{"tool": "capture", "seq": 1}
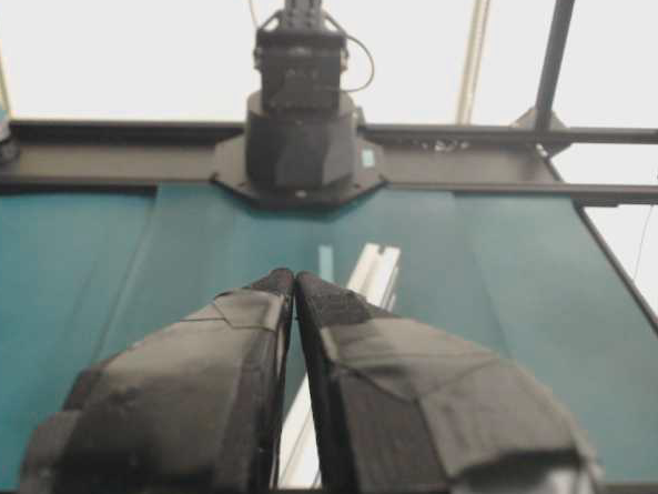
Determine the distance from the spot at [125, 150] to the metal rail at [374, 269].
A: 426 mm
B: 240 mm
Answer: A
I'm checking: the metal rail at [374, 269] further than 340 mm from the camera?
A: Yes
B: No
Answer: A
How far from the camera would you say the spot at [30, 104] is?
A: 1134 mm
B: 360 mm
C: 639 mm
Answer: A
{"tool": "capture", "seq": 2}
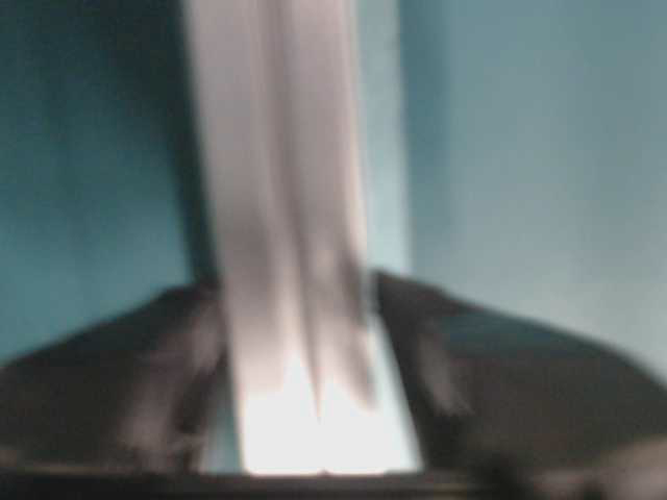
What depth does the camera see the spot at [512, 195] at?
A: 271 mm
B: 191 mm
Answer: B
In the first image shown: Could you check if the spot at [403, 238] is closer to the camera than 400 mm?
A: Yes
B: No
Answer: B
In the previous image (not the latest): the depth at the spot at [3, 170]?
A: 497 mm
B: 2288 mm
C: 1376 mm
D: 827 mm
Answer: D
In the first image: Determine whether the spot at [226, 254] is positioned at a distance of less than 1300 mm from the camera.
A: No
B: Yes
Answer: B
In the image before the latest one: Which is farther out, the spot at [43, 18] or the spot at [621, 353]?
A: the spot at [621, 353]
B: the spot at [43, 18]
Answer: B
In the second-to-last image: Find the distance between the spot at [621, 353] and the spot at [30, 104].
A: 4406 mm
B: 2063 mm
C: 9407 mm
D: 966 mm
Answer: D
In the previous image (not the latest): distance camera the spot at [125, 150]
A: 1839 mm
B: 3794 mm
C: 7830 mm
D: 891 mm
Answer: D
